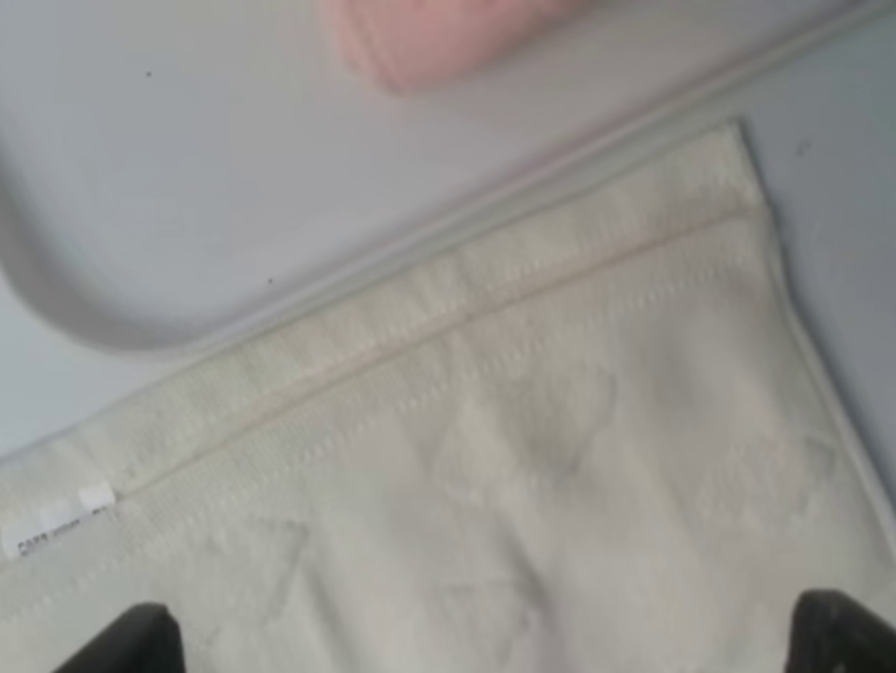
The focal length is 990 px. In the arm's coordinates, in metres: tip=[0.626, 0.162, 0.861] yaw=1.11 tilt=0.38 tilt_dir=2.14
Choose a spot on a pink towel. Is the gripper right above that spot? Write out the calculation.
Pink towel: at (408, 44)
Spot straight below the gripper: (356, 478)
Offset right in the image ~ 0.016 m
Offset up in the image ~ 0.106 m
Image right, in the arm's axes = (cos(yaw), sin(yaw)) = (cos(1.11), sin(1.11)) = (0.445, 0.896)
Image up, in the arm's axes = (-sin(yaw), cos(yaw)) = (-0.896, 0.445)
Move = offset right * image right + offset up * image up = 0.016 * (0.445, 0.896) + 0.106 * (-0.896, 0.445) = (-0.088, 0.062) m
Goal = tip + move = (0.626, 0.162) + (-0.088, 0.062) = (0.538, 0.224) m
Distance to move = sqrt((-0.088)**2 + 0.062**2) = 0.108 m
Lined up (within 0.02 m)? 0.108 >= 0.02, so no
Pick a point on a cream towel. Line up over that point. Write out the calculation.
Cream towel: at (494, 520)
Spot straight below the gripper: (356, 478)
Offset right in the image ~ 0.035 m
Offset up in the image ~ -0.013 m
Image right, in the arm's axes = (cos(yaw), sin(yaw)) = (cos(1.11), sin(1.11)) = (0.445, 0.896)
Image up, in the arm's axes = (-sin(yaw), cos(yaw)) = (-0.896, 0.445)
Move = offset right * image right + offset up * image up = 0.035 * (0.445, 0.896) + (-0.013) * (-0.896, 0.445) = (0.027, 0.026) m
Goal = tip + move = (0.626, 0.162) + (0.027, 0.026) = (0.653, 0.188) m
Distance to move = sqrt(0.027**2 + 0.026**2) = 0.037 m
Lined up already (within 0.02 m)? 0.037 >= 0.02, so no
